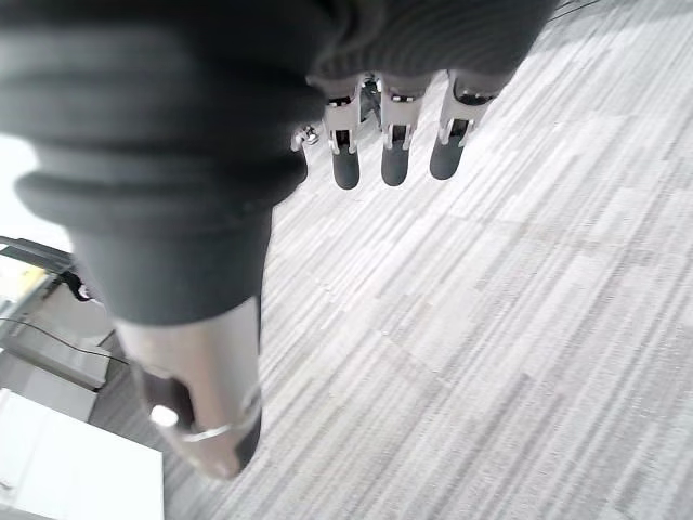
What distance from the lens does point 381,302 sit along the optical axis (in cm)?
99.1

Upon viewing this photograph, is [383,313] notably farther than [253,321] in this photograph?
Yes

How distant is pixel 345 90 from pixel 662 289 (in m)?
0.730

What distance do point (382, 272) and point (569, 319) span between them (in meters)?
0.529

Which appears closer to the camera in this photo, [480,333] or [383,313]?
[480,333]

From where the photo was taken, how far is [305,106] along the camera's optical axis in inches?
2.51

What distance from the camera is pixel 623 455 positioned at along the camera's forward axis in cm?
47.7

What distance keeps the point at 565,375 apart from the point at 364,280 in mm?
623

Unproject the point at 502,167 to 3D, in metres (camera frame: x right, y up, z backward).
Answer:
(0.538, 0.341, -1.067)

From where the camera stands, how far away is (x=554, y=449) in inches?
20.90

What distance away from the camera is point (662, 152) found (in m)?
0.759

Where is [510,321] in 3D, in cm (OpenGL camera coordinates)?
(37.7, -9.3, -71.6)

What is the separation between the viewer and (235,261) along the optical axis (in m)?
0.068

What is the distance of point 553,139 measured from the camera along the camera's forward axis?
1.007 m

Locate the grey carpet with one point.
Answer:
(520,347)

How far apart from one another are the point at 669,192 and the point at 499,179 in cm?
41.1

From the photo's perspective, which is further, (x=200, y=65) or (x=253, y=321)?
(x=253, y=321)

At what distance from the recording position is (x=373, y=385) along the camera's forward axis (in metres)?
0.823
